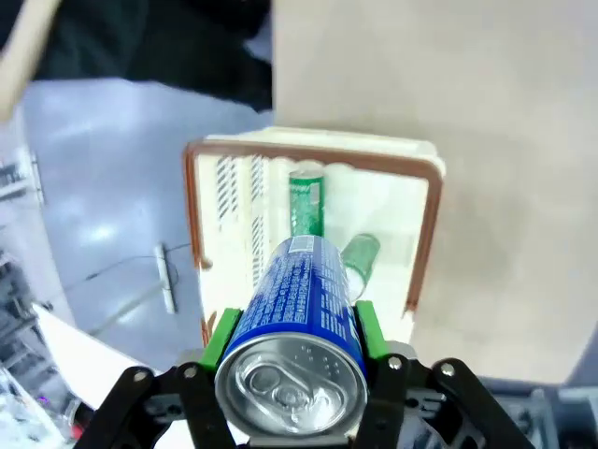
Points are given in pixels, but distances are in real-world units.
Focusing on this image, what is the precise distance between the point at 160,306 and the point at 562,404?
8.647 ft

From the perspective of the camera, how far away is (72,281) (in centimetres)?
256.5

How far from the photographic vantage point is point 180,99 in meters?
1.534

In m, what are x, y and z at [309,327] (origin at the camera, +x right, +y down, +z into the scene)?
(0.003, 0.030, 0.100)

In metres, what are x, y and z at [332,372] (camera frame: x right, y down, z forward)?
(0.010, 0.044, 0.099)

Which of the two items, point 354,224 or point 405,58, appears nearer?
point 405,58

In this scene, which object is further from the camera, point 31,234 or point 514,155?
point 31,234

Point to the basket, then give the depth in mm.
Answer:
(308, 155), 291 mm

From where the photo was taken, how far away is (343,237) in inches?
20.70

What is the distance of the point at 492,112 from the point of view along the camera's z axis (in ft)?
1.257

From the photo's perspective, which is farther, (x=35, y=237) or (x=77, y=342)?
(x=35, y=237)

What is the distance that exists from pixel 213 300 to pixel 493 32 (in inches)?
20.35

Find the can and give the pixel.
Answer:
[303,291]

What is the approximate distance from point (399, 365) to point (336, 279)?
5.9 cm

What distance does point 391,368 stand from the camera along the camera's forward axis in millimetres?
98

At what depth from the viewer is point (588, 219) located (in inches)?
14.58

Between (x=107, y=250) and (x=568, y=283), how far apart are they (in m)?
2.506

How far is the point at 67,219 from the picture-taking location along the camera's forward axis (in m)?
2.294

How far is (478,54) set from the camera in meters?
0.362
